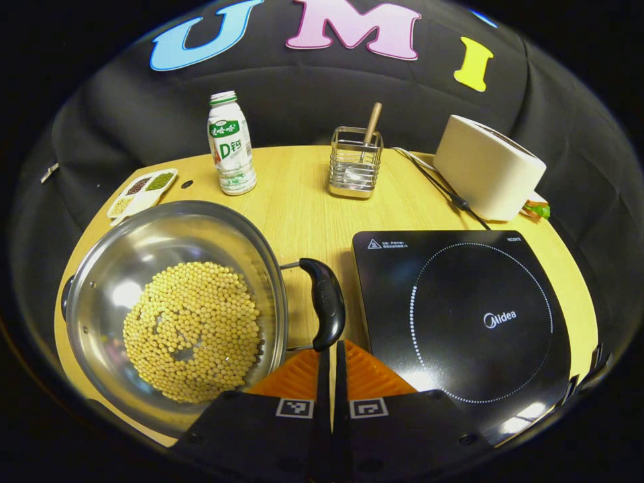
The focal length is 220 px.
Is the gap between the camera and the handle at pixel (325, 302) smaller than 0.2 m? Yep.
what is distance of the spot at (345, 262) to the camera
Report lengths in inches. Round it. ~10 in.
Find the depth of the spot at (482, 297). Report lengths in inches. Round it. ~6 in.
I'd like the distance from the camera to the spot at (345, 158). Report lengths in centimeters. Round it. ~32 cm.
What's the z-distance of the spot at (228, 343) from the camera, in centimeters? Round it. ~17 cm.
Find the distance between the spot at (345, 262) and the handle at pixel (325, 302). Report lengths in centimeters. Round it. ~13 cm.
